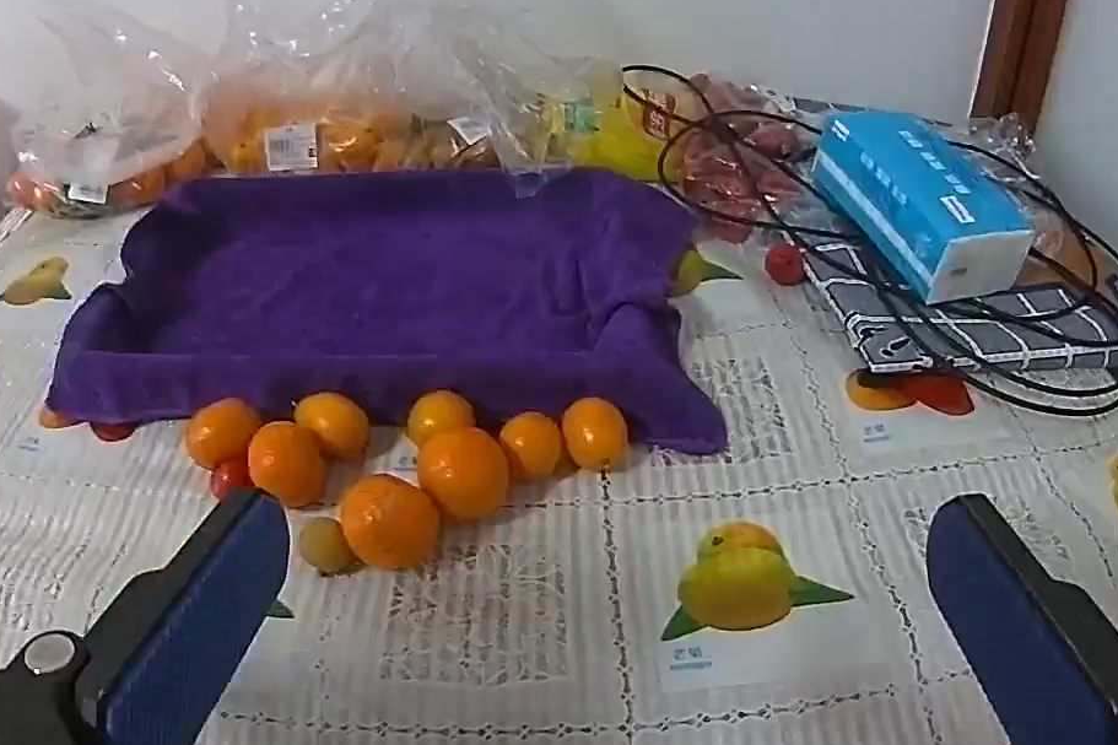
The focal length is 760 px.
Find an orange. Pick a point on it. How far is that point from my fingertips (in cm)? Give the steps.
Where the fingertips would meet: pixel (615, 487), depth ≈ 12.9 cm
Orange: pixel (460, 467), depth ≈ 32.4 cm
Forward = object depth - fingertip depth = 32.4 - 12.9 = 19.5 cm
Right of the fingertips ≈ -6.7 cm
Down from the fingertips ≈ 4.7 cm
Straight-line distance = sqrt(forward^2 + right^2 + down^2) = sqrt(19.5^2 + (-6.7)^2 + 4.7^2) = 21.1 cm
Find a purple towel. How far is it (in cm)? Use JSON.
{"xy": [379, 290], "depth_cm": 47.6}
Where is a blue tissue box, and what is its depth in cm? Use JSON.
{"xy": [951, 228], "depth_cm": 43.6}
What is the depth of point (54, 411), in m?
0.362
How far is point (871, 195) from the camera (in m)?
0.500
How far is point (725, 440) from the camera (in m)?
0.387
